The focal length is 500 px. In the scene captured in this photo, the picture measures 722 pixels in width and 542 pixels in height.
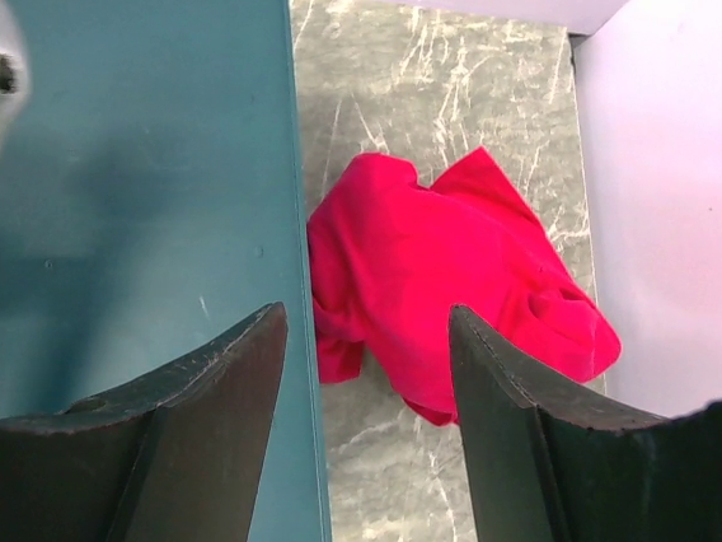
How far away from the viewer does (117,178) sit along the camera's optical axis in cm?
23.9

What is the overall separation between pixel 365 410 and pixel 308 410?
0.17m

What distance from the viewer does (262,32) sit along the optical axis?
10.35 inches

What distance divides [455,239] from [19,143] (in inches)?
10.36

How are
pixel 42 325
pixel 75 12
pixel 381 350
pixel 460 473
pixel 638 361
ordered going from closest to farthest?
1. pixel 42 325
2. pixel 75 12
3. pixel 381 350
4. pixel 460 473
5. pixel 638 361

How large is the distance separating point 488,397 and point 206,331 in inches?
6.84

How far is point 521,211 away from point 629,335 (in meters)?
0.16

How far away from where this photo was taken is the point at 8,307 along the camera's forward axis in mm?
223

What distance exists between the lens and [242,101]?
256 millimetres

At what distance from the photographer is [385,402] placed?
408 mm

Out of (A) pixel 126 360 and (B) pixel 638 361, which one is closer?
(A) pixel 126 360

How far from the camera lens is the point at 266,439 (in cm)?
12.8

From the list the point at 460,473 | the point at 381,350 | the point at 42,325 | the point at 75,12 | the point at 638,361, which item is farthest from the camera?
the point at 638,361

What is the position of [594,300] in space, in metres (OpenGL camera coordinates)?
(0.220, -0.028, -0.463)

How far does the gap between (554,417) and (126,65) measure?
0.856 feet

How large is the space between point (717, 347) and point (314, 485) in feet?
1.07

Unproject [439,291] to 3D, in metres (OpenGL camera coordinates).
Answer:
(0.055, -0.015, -0.353)

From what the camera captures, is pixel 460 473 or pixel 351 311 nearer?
pixel 351 311

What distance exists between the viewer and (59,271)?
22.9 cm

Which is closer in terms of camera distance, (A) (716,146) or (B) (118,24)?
(B) (118,24)

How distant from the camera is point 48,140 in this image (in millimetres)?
236

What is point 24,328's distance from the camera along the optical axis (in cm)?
22.3

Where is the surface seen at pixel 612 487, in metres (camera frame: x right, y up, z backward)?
(0.025, -0.022, -0.049)
